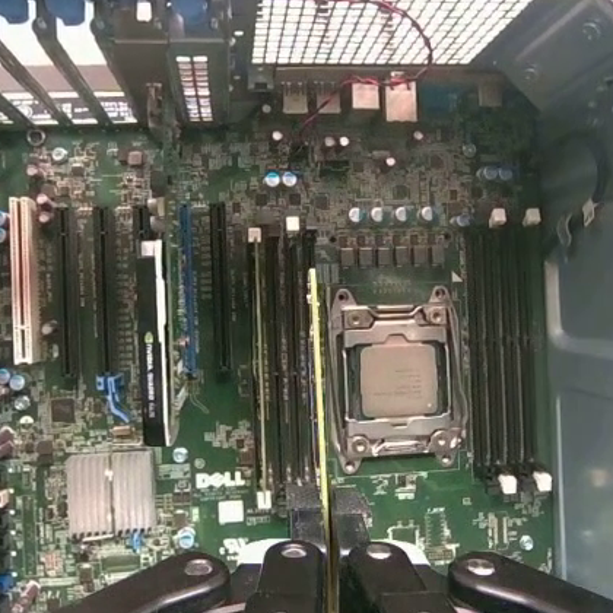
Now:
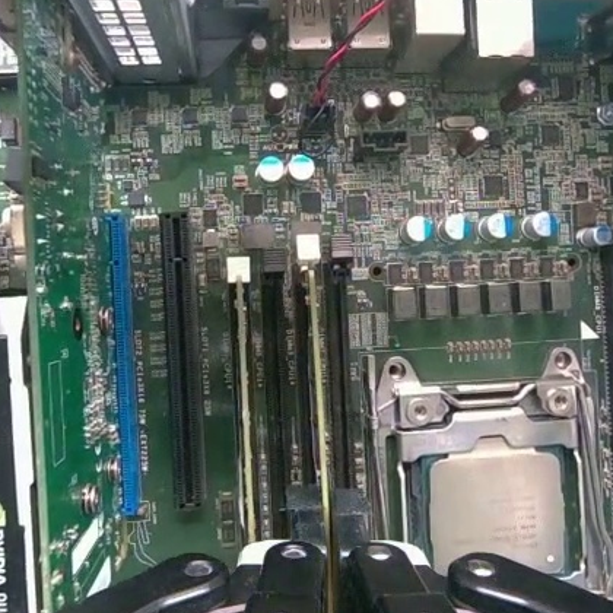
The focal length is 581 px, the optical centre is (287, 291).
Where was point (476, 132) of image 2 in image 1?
[388, 160]
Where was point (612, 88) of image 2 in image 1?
[473, 135]
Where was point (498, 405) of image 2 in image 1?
[401, 317]
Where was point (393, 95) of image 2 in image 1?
[342, 139]
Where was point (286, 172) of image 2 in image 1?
[281, 182]
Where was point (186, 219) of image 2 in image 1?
[224, 207]
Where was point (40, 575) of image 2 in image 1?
[168, 367]
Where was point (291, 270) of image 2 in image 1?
[283, 237]
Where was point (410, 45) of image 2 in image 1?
[350, 113]
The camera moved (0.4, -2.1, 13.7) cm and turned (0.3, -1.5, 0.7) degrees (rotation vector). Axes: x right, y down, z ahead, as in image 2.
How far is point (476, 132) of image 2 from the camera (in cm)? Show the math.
Match in image 1: (388, 160)
Lens distortion: small
Without the rotation = (388, 160) rotated by (-0.3, 1.5, -0.7) degrees = (402, 161)
Disparity in x = 402 - 476 = -74 px
Pixels from centre = 402 - 287 = 115 px
Depth = (focal length * move right - pixels from centre * move ahead) / disparity = (581 * 0.4 - 115 * 13.7) / (-74) = (232.4 - 1575.5) / (-74) = -1343.1 / (-74) = 18.1 cm
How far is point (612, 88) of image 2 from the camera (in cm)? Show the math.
Match in image 1: (473, 135)
Lens distortion: small
Without the rotation = (473, 135) rotated by (-0.3, 1.5, -0.7) degrees = (488, 135)
Disparity in x = 488 - 612 = -124 px
Pixels from centre = 488 - 287 = 201 px
Depth = (focal length * move right - pixels from centre * move ahead) / disparity = (581 * 0.4 - 201 * 13.7) / (-124) = (232.4 - 2753.7) / (-124) = -2521.3 / (-124) = 20.3 cm
